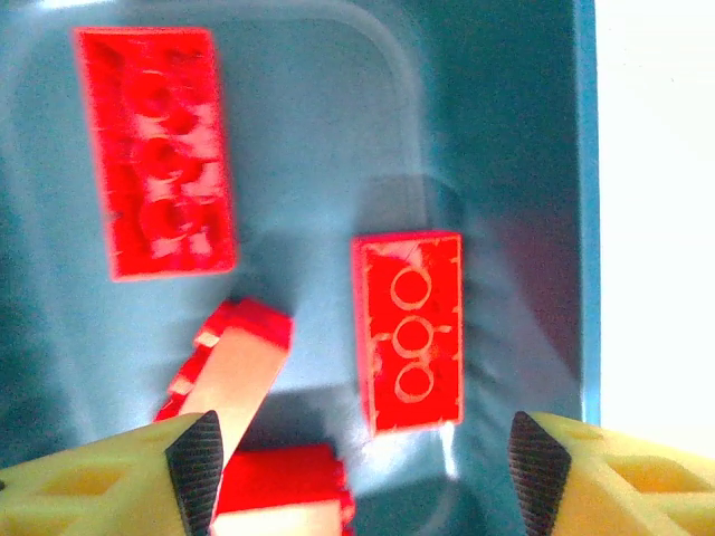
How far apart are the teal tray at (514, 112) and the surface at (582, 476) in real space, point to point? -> 8.5 cm.
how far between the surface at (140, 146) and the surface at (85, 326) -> 6.5 cm.
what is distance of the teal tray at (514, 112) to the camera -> 11.1 cm.
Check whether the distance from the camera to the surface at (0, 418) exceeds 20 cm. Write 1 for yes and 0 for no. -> 0
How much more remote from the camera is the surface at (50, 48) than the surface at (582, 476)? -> 6.0 cm.
